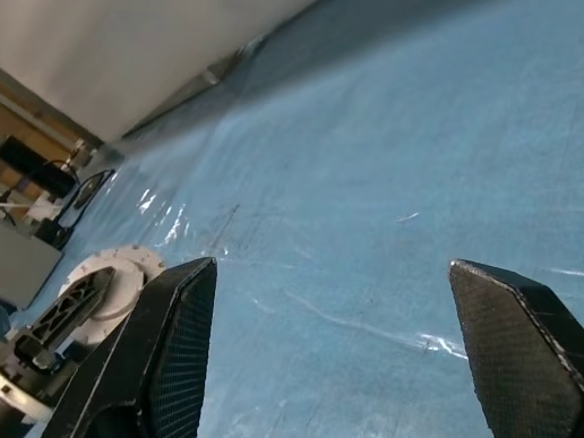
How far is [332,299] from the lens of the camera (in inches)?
10.22

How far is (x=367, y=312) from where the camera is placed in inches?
9.24

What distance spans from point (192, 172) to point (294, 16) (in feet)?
0.96

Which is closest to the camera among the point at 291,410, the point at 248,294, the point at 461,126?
the point at 291,410

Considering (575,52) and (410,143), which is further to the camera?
(410,143)

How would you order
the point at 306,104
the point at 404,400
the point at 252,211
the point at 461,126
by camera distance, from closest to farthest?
the point at 404,400, the point at 461,126, the point at 252,211, the point at 306,104

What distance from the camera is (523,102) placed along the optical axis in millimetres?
248

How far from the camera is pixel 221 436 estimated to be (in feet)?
0.82

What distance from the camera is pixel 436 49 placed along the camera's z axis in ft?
1.13

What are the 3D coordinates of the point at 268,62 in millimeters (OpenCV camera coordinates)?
(-33, -217, 630)

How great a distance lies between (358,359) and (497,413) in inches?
5.53

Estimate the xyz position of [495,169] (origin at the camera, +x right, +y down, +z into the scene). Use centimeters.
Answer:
(10.5, -2.6, 23.4)

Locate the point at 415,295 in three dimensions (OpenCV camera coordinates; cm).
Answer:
(6.0, 3.8, 21.9)

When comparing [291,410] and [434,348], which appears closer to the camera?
[434,348]

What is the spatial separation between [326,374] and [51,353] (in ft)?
0.58

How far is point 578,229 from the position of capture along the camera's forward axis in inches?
7.24

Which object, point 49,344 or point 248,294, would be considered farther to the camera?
point 248,294

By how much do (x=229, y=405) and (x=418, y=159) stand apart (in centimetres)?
19.0

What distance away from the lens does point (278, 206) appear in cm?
37.2

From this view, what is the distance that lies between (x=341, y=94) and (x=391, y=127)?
0.350ft

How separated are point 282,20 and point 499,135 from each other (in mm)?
517

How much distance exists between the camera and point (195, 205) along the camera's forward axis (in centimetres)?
51.8

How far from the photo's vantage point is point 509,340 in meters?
0.08
